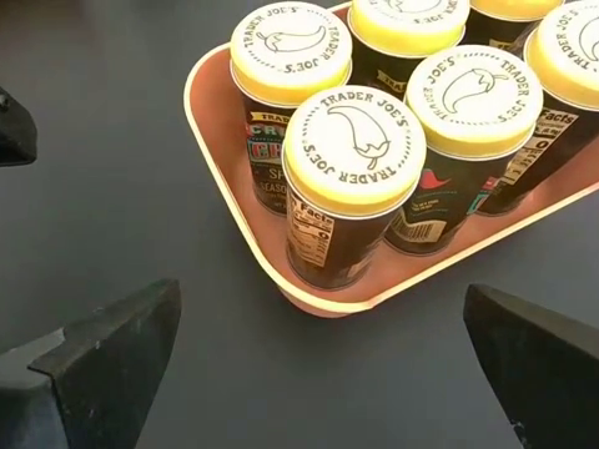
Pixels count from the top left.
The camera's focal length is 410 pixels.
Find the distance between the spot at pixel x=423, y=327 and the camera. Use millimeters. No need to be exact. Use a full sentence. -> From the viewpoint of this photo, the spot at pixel x=423, y=327 is 221 mm away.
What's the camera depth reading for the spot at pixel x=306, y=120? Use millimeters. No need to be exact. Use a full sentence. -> Along the camera's viewing axis, the spot at pixel x=306, y=120 is 140 mm out.
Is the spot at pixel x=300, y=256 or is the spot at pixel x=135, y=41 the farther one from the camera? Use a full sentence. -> Comparing the spot at pixel x=135, y=41 and the spot at pixel x=300, y=256, the more distant object is the spot at pixel x=135, y=41.
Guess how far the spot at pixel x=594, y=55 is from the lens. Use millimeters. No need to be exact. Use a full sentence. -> The spot at pixel x=594, y=55 lies at roughly 158 mm from the camera.
